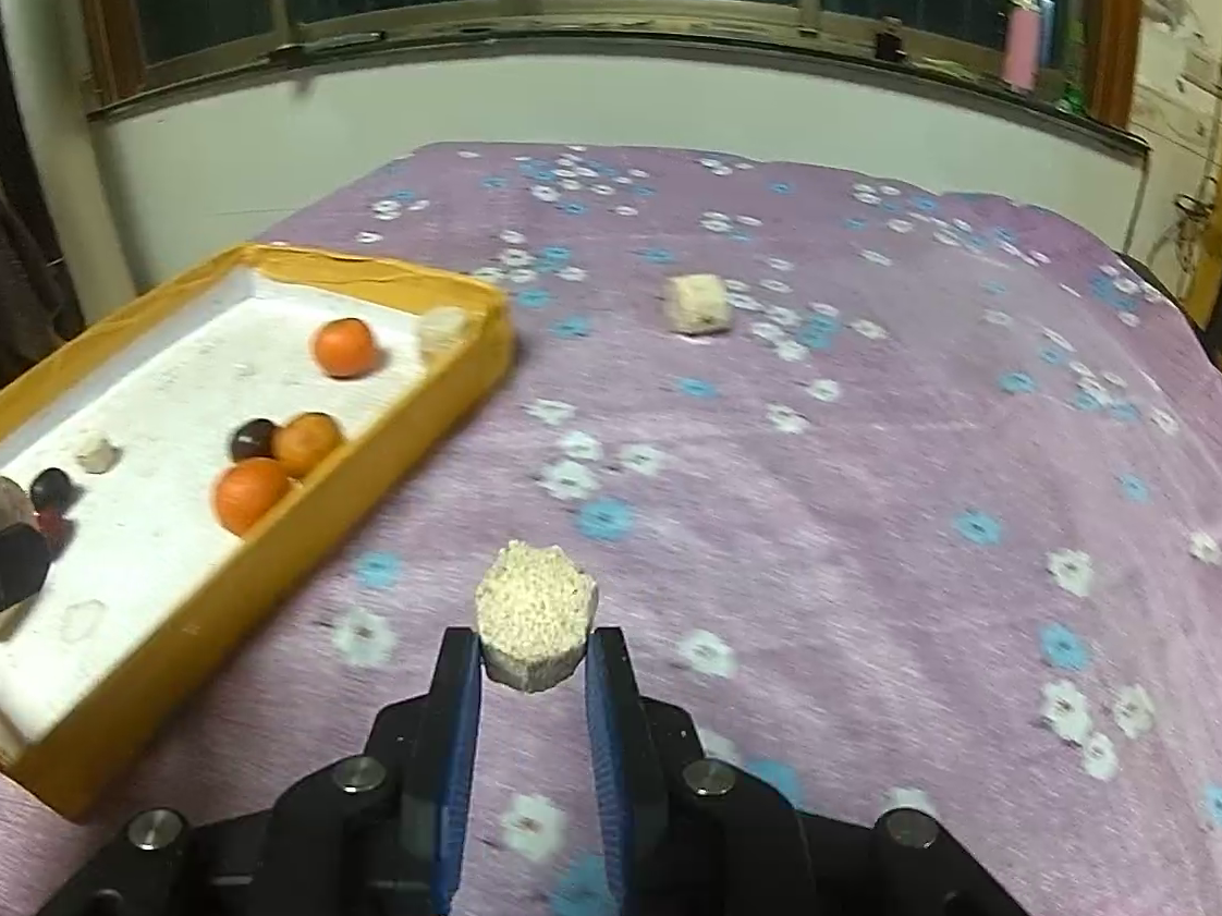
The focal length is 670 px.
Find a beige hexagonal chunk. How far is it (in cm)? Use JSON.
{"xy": [536, 614], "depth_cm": 12.0}
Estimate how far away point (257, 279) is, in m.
0.416
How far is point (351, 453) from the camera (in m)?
0.241
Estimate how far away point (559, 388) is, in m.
0.332
